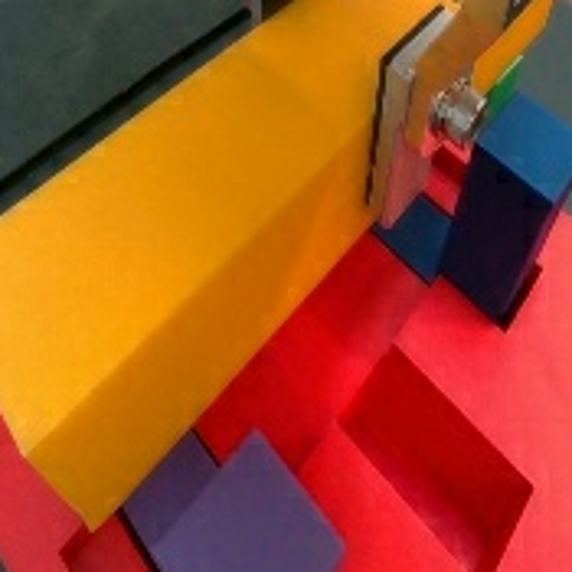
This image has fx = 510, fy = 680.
For this image, determine the depth of the surface at (122, 272). Report lengths in cm.
Answer: 9.5 centimeters
For this image, determine the depth of the surface at (335, 318). Report lengths in cm.
Answer: 21.5 centimeters
For this image, determine the depth of the surface at (344, 514). Report lengths in cm.
Answer: 17.1 centimeters
For this image, determine the depth of the surface at (197, 178). Report lengths in cm.
Answer: 10.5 centimeters
For this image, determine the depth of the surface at (223, 227). Report lengths in cm.
Answer: 10.0 centimeters
For this image, determine the depth of the surface at (439, 122). Report lengths in cm.
Answer: 10.4 centimeters
